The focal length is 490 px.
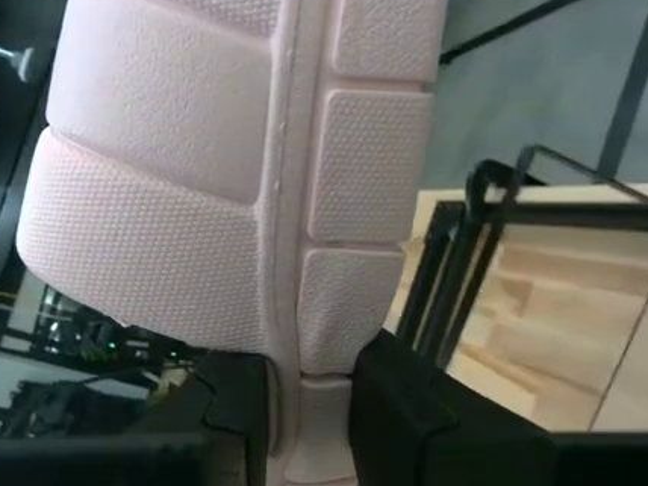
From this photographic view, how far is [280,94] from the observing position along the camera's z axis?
0.246ft

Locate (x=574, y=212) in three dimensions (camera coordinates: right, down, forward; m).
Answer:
(0.232, -0.028, 0.490)

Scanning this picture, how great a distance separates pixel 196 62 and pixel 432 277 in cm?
59.6

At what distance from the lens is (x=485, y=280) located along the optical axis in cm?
57.9

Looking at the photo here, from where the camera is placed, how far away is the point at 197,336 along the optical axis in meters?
0.08

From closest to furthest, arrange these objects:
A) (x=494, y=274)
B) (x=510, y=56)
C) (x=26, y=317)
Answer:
(x=494, y=274) < (x=510, y=56) < (x=26, y=317)

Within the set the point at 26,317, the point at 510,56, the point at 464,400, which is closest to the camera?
the point at 464,400

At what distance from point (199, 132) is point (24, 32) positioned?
4.90m

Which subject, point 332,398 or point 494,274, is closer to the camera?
point 332,398

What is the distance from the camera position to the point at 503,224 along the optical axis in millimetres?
581

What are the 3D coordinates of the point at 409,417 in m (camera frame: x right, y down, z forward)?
(0.011, 0.022, 0.065)

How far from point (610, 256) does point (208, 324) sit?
454 millimetres

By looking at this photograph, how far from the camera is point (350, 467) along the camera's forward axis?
9.5 cm

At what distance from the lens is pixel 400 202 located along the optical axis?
0.269 ft

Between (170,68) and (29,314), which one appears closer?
(170,68)

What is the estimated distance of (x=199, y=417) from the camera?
0.06 m

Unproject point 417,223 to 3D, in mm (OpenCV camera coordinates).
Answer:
(132, -29, 738)

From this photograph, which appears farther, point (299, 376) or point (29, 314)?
point (29, 314)

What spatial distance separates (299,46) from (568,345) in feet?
1.50

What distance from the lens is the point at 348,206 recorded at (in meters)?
0.08

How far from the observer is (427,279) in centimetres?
65.1

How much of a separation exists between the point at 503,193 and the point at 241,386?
562mm

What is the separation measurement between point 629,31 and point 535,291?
1.51m
